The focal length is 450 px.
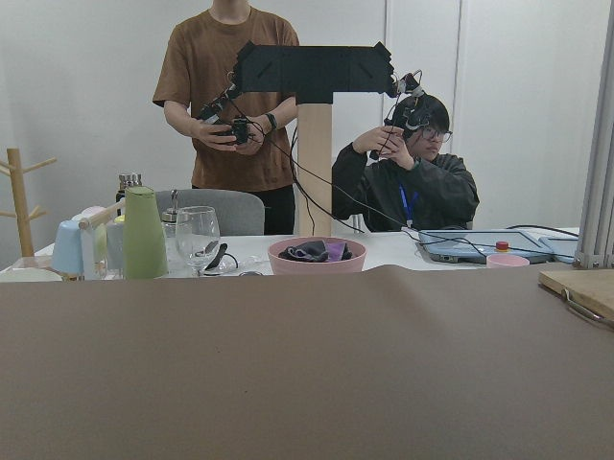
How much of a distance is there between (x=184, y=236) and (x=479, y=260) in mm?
715

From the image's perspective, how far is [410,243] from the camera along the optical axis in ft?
4.232

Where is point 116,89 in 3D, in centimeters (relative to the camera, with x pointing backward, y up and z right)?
(-236.7, 76.0, -101.4)

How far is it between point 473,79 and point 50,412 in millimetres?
2670

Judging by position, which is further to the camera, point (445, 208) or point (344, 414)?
point (445, 208)

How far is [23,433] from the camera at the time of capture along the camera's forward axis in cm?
34.6

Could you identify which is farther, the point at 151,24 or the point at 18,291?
the point at 151,24

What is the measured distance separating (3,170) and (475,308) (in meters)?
1.037

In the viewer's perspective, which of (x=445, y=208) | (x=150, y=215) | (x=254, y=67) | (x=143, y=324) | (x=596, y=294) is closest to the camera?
(x=143, y=324)

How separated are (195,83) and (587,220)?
4.263 feet

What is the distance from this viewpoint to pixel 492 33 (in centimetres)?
249.1

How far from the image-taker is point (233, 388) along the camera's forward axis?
406 millimetres

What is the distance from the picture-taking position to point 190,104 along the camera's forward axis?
1606 millimetres

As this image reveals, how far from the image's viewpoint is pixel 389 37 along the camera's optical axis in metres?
2.451

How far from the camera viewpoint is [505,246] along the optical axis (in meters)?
1.088

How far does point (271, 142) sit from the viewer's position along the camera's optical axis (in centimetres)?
158.2

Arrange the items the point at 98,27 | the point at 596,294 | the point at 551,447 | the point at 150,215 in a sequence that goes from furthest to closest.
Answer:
1. the point at 98,27
2. the point at 150,215
3. the point at 596,294
4. the point at 551,447

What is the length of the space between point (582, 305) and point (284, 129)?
125.0 cm

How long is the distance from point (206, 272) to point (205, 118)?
607 millimetres

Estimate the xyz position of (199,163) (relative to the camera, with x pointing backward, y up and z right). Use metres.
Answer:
(-1.651, 0.256, -0.401)

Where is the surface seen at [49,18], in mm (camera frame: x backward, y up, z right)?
(-2249, 1087, -1309)

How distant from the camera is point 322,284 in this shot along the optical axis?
671 mm

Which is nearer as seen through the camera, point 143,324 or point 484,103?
point 143,324
